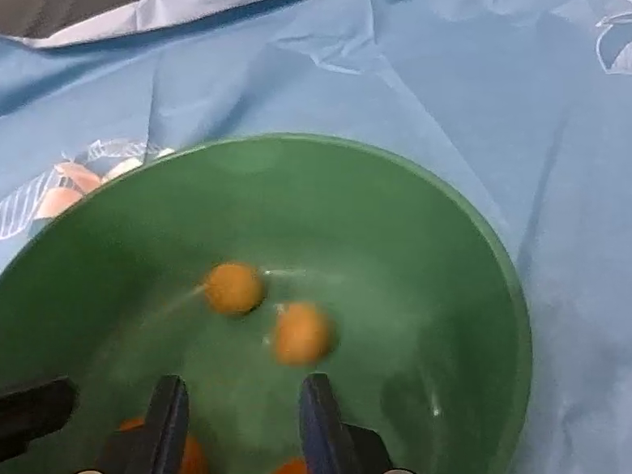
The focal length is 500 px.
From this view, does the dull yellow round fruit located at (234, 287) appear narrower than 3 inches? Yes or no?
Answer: Yes.
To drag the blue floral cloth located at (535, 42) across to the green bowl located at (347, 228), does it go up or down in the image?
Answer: down
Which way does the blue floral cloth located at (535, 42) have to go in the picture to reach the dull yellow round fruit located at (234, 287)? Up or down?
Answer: down
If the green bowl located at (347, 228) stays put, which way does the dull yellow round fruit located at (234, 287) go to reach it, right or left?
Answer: right
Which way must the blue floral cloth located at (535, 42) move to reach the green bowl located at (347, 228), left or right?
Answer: left
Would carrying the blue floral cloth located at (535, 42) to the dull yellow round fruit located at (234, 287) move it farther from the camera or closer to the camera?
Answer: closer
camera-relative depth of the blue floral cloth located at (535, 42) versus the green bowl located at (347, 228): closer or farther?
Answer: farther
